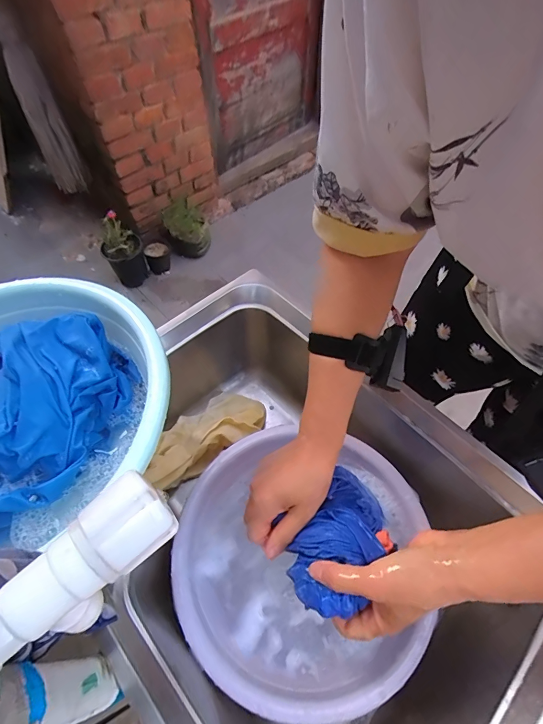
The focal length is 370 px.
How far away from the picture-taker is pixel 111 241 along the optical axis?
57.30 inches

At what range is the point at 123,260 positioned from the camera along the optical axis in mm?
1466

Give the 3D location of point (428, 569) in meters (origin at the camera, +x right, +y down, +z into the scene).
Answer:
(0.129, 0.170, 0.305)

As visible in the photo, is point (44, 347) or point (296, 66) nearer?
point (44, 347)

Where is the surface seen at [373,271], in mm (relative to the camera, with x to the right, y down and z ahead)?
(96, -85, 349)

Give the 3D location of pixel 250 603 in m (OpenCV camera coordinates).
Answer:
(-0.027, 0.310, 0.477)

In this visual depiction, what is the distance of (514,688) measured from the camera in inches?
13.33

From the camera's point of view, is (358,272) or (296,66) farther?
(296,66)

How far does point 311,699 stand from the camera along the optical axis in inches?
15.88

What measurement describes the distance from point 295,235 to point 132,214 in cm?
70.4

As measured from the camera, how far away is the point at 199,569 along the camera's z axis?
1.603 ft

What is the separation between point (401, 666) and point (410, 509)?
0.173 meters

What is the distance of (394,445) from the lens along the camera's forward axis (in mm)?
600

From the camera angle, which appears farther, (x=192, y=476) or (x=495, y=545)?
(x=192, y=476)

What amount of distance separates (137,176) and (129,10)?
47.5 cm

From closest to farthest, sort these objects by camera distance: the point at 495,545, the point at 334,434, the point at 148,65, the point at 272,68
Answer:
the point at 495,545 < the point at 334,434 < the point at 148,65 < the point at 272,68

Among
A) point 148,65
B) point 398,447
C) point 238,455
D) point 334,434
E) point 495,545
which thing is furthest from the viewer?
point 148,65

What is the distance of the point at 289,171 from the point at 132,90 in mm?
955

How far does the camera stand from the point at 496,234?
27.3 centimetres

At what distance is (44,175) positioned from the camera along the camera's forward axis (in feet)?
7.422

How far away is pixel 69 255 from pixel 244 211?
854mm

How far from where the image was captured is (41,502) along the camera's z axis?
35.0cm

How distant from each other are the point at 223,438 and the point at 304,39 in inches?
81.10
